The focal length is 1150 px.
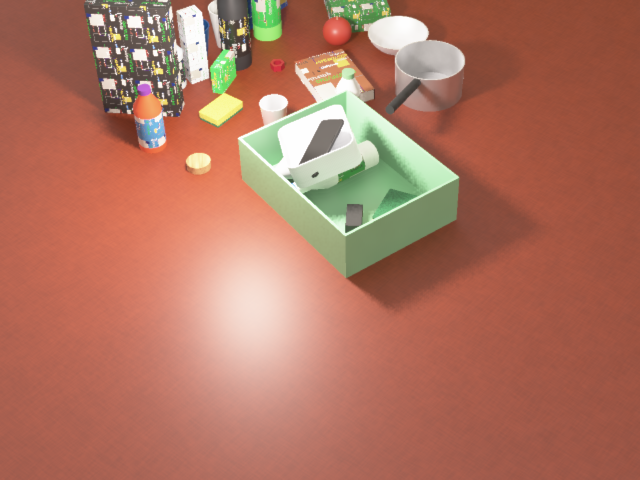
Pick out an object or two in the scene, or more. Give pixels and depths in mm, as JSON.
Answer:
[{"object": "pot", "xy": [427, 66], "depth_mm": 2896}]

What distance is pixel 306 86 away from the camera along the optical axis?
9.449ft

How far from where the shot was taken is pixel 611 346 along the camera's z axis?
222.7 centimetres

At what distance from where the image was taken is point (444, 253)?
242.9 cm

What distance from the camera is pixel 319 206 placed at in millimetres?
2546

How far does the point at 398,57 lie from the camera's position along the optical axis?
2822mm

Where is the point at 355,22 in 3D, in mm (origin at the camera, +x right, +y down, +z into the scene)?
(94, -575, 3033)

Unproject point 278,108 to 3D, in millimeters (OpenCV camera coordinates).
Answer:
(-99, -313, 2728)

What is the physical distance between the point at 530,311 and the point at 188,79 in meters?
1.118

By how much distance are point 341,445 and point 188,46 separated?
1.191m

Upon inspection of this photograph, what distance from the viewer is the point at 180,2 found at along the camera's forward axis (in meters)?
3.189

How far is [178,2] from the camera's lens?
3.190m

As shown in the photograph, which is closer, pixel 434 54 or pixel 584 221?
pixel 584 221

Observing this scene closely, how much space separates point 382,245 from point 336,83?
0.599 metres

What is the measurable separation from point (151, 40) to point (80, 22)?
555 mm

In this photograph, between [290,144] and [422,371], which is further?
[290,144]

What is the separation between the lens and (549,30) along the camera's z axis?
119.49 inches

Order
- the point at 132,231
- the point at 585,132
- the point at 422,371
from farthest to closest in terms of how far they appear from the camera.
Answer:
the point at 585,132 > the point at 132,231 > the point at 422,371
